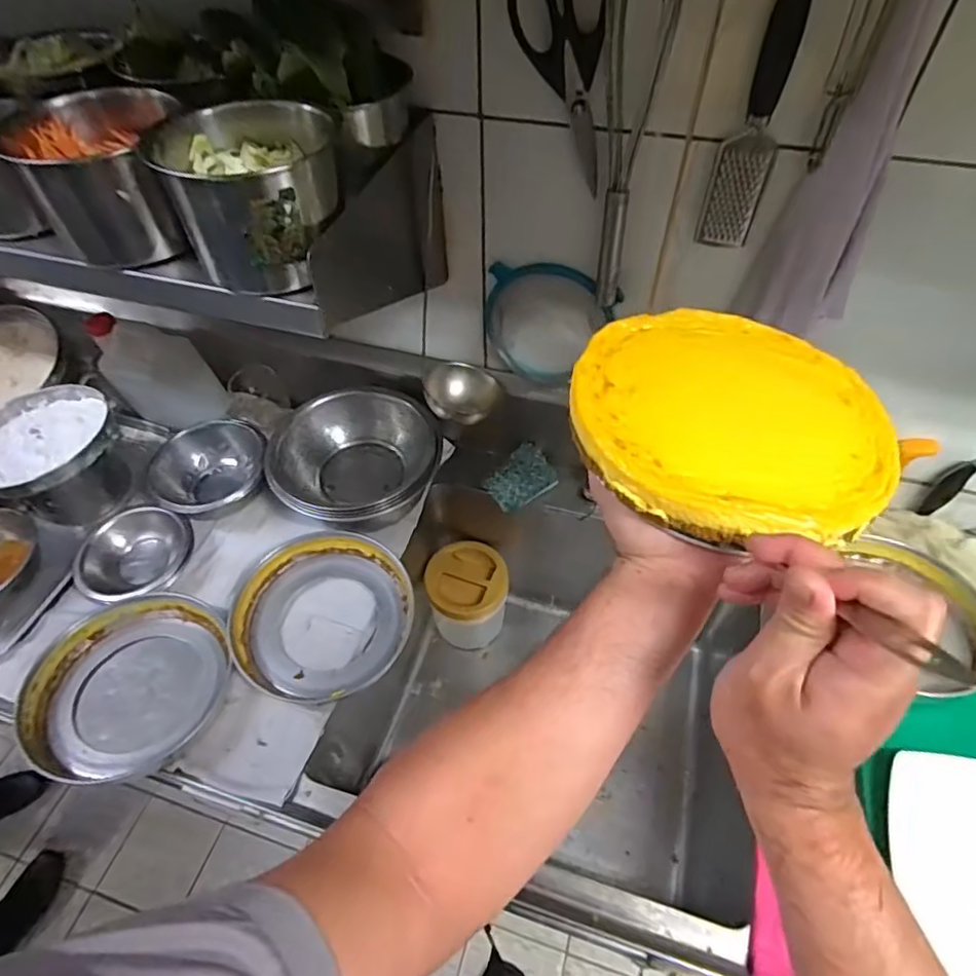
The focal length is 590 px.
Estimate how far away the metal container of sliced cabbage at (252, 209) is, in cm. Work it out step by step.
Edges: (139, 155), (337, 155)
Physical size ~ 17.6 cm
Apparent size = 337 - 139 = 198 px
Depth = focal length * physical size / apparent size = 590 * 17.6 / 198 = 52.4 cm
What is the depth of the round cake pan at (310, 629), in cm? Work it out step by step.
Edges: (228, 619), (413, 618)
Physical size ~ 24.7 cm
Apparent size = sqrt((413 - 228)**2 + (619 - 618)**2) = 185 px
Depth = focal length * physical size / apparent size = 590 * 24.7 / 185 = 78.8 cm
